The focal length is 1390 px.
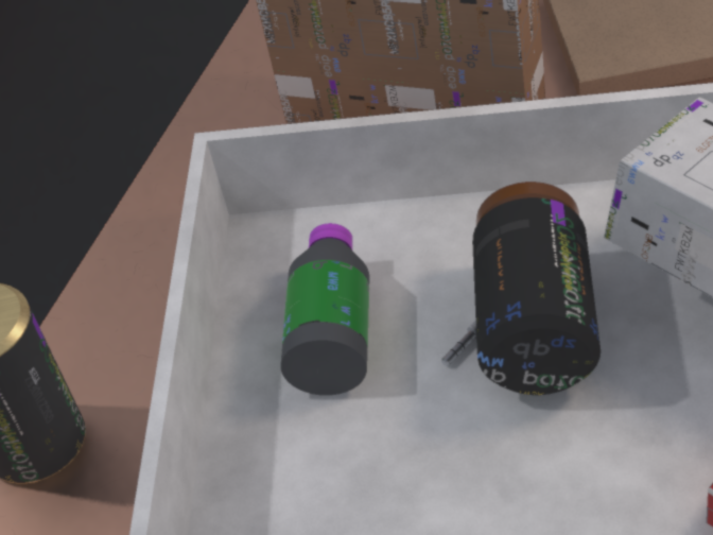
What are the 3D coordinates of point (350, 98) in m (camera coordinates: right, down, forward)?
(-0.004, -0.127, 1.048)

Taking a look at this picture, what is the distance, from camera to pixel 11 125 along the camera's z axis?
2151 mm

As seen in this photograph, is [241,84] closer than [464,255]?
No

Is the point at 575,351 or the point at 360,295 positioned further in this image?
the point at 360,295

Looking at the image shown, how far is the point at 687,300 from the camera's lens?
35.40 inches

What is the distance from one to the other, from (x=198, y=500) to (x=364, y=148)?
275 mm

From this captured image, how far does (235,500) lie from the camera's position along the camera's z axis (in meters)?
0.84

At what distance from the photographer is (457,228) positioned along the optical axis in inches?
38.45

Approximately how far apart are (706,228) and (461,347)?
17.8 cm

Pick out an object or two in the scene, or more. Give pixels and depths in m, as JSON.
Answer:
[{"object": "jar", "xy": [534, 290], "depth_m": 0.821}, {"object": "bottle", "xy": [326, 315], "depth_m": 0.865}, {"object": "can", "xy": [3, 381], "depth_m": 0.812}]

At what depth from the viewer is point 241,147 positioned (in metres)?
0.97

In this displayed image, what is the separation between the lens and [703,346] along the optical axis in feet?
2.86

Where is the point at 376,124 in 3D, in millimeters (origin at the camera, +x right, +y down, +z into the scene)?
(13, -98, 956)

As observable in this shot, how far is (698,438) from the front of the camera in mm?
824

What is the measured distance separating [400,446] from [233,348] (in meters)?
0.14

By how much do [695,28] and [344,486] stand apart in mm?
470

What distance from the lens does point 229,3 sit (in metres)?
2.29

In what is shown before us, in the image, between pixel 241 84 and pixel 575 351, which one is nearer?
pixel 575 351
